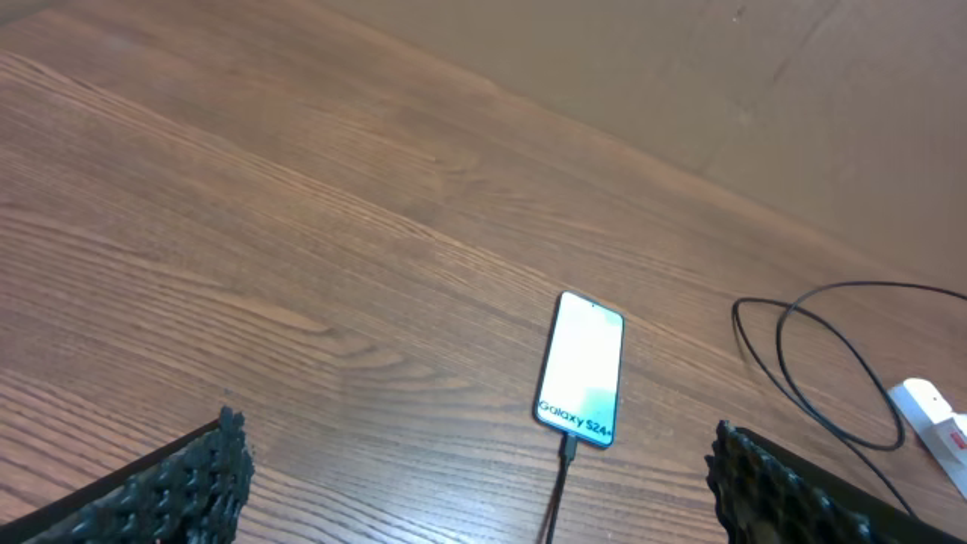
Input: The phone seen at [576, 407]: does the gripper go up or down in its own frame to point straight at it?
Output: down
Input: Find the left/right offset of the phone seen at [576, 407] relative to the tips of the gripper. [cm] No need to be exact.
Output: right: 8
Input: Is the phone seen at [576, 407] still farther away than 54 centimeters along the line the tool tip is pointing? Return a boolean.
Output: False
